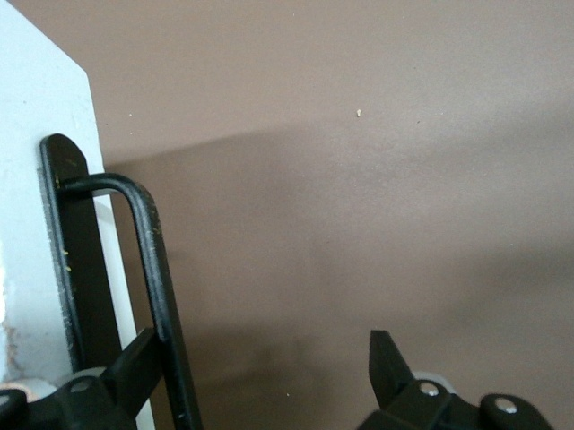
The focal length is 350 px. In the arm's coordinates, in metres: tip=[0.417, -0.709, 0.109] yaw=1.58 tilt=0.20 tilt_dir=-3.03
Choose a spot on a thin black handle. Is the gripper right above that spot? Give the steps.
Thin black handle: pixel (157, 278)
Where the gripper would land: (280, 312)
Error right in the picture ~ -0.043 m
Error up in the picture ~ 0.035 m
Picture right, in the arm's axes = (cos(yaw), sin(yaw)) = (cos(1.58), sin(1.58)) = (-0.009, 1.000)
Picture up, in the arm's axes = (-sin(yaw), cos(yaw)) = (-1.000, -0.009)
Move = error right * picture right + error up * picture up = -0.043 * (-0.009, 1.000) + 0.035 * (-1.000, -0.009) = (-0.035, -0.043) m
Goal = tip + move = (0.417, -0.709) + (-0.035, -0.043) = (0.382, -0.752) m
Length of the move = sqrt((-0.035)**2 + (-0.043)**2) = 0.055 m
Lined up (within 0.02 m)? 0.055 >= 0.02, so no
